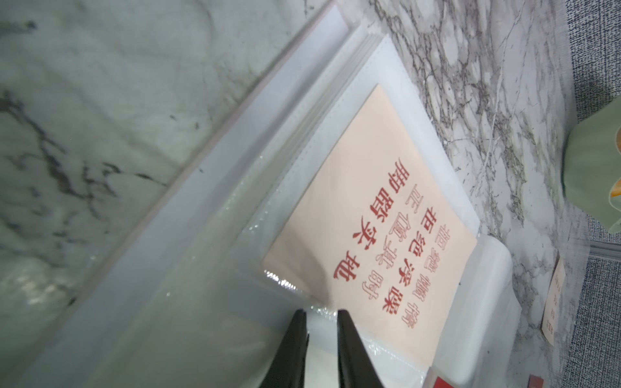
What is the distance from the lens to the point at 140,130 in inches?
2.72

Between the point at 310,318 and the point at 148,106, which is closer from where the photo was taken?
the point at 148,106

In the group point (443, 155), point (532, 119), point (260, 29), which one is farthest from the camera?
point (532, 119)

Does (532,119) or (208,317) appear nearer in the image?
(208,317)

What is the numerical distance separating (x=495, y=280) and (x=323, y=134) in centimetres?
19.2

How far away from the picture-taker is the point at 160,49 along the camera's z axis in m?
0.071

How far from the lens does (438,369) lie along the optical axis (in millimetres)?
158

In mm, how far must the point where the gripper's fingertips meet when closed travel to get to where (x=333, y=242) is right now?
32

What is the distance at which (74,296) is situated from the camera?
0.063m

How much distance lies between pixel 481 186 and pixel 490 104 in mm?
75

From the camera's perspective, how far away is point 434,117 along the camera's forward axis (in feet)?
0.523

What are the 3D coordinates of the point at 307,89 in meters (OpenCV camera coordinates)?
(-0.004, -0.047, 0.099)

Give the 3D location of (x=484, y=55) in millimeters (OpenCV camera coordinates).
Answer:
(151, -121, 196)

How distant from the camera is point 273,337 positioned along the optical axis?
0.303 feet

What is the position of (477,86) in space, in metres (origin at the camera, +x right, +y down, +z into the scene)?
(0.141, -0.093, 0.192)

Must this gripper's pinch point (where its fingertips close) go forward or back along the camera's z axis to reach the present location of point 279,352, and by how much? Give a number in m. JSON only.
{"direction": "back", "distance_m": 0.025}

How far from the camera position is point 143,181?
0.231 ft

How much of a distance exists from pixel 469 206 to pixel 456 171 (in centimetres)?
3.1

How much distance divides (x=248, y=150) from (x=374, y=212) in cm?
6.8

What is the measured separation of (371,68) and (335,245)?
0.082 m

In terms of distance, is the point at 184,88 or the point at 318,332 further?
the point at 318,332

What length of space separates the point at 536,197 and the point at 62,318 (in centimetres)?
45.9

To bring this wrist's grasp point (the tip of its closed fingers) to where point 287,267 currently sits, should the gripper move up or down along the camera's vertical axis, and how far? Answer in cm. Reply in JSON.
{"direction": "up", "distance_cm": 2.3}

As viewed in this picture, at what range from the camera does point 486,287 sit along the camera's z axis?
0.176 meters

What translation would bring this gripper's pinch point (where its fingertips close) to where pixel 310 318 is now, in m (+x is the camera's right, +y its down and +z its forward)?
(-0.003, 0.002, 0.005)

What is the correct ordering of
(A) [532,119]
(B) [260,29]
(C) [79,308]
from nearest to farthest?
(C) [79,308] → (B) [260,29] → (A) [532,119]

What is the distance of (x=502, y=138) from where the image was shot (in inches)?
9.07
